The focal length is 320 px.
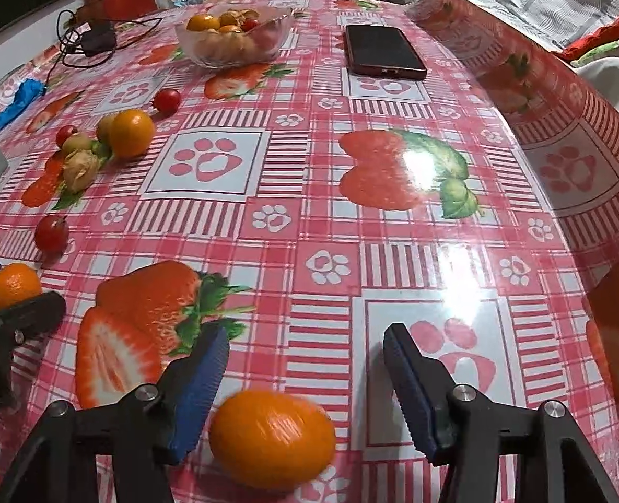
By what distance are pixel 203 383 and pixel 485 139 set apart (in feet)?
0.78

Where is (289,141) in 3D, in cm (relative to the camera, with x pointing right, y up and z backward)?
(-1.3, 7.1, -19.8)

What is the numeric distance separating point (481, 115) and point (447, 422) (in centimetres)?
24.8

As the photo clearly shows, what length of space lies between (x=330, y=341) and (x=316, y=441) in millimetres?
48

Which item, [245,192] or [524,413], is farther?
[245,192]

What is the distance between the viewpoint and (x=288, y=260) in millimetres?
146

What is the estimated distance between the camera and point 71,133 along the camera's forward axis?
201 mm

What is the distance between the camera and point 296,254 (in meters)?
0.15

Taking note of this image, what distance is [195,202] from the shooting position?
0.17 metres

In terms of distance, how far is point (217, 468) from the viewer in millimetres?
94

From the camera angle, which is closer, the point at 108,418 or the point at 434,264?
the point at 108,418

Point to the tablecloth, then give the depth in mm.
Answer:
[407,255], 147 mm

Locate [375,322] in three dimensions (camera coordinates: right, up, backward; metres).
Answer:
(0.027, -0.029, -0.129)

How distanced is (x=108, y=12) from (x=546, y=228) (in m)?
2.67

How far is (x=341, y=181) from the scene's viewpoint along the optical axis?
0.579ft

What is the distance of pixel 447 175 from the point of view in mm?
179

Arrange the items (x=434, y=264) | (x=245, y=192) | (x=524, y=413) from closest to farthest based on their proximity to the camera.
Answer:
(x=524, y=413)
(x=434, y=264)
(x=245, y=192)

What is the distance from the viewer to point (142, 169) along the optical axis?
0.19 meters
